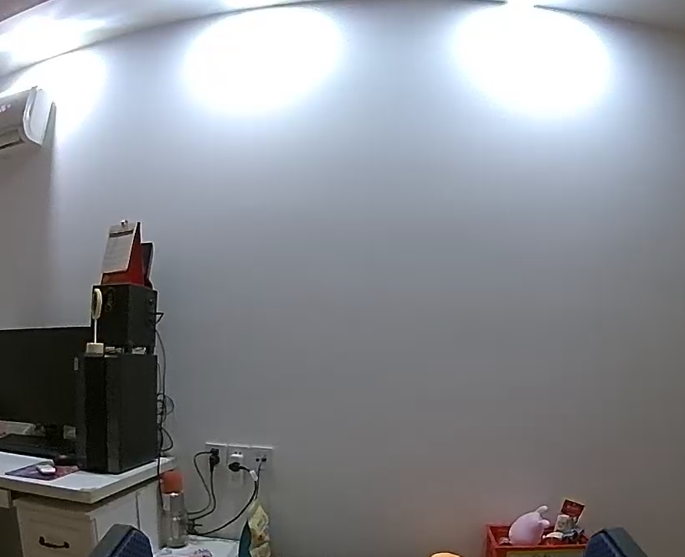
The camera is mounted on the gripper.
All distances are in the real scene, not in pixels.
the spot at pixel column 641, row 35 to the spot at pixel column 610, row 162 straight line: 0.724 m
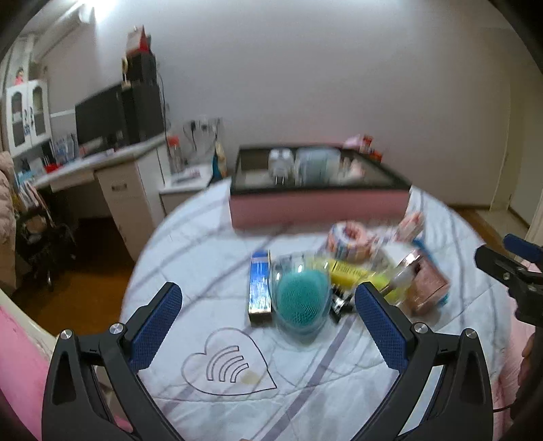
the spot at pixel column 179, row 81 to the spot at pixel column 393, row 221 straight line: 1.452 m
